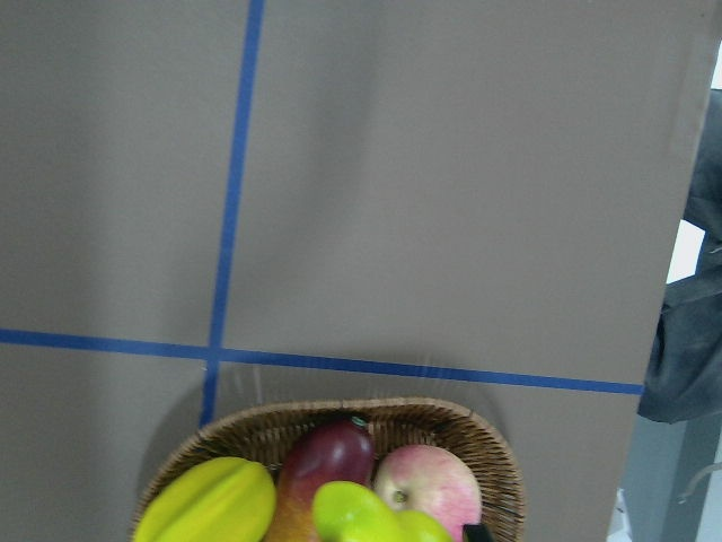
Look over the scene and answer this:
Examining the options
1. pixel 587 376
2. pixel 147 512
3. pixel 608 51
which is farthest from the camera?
pixel 587 376

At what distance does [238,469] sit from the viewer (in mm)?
364

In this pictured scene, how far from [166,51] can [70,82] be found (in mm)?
67

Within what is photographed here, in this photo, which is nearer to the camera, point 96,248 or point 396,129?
point 96,248

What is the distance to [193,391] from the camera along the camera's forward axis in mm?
402

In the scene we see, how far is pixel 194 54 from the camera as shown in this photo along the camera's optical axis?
0.363m

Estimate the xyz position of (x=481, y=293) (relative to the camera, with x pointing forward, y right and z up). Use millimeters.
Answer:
(446, 103, -21)

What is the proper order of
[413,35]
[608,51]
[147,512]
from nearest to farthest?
[147,512] → [413,35] → [608,51]

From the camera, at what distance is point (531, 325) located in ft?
1.519

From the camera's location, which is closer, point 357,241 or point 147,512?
point 147,512

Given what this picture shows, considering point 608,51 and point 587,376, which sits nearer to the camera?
point 608,51

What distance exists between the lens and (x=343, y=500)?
14.0 cm

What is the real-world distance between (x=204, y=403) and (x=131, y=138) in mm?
204

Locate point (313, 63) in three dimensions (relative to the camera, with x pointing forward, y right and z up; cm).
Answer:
(38.3, -3.5, 15.1)

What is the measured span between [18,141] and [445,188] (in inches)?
12.10

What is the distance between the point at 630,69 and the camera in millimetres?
444

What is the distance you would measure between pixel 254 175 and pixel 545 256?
0.257 meters

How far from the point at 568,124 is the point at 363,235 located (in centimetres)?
19.9

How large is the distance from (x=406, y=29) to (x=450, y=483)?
13.50 inches

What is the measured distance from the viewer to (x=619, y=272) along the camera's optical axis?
1.560ft

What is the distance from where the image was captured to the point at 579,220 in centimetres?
45.7

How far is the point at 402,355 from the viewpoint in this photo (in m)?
0.438

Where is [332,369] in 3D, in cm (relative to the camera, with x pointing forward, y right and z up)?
(42.6, -2.4, -8.2)
